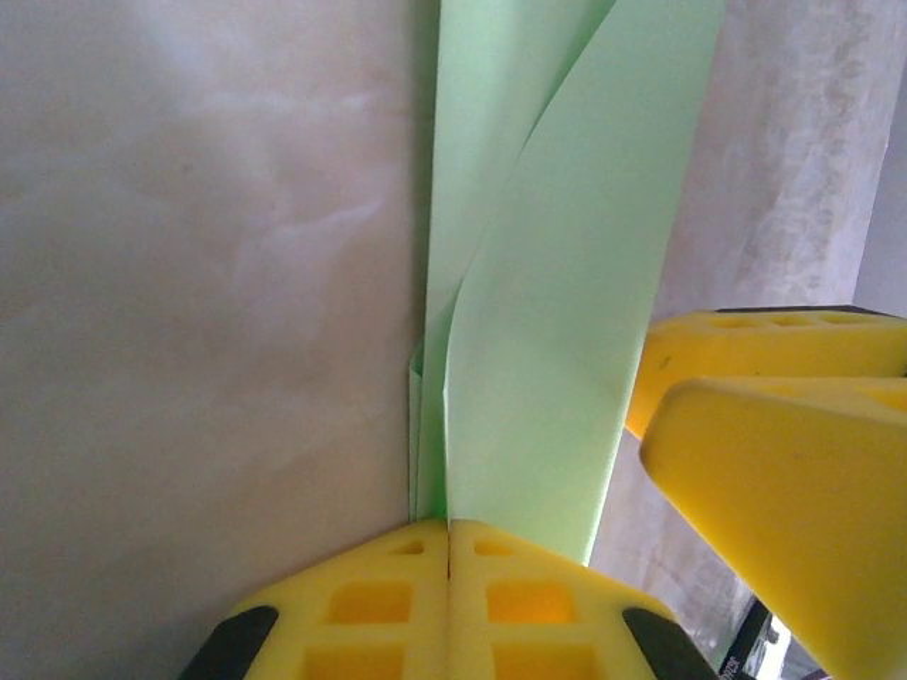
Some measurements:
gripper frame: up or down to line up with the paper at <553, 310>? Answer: Up
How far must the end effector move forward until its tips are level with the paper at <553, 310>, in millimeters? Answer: About 19 millimeters
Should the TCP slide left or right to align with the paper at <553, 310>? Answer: Right
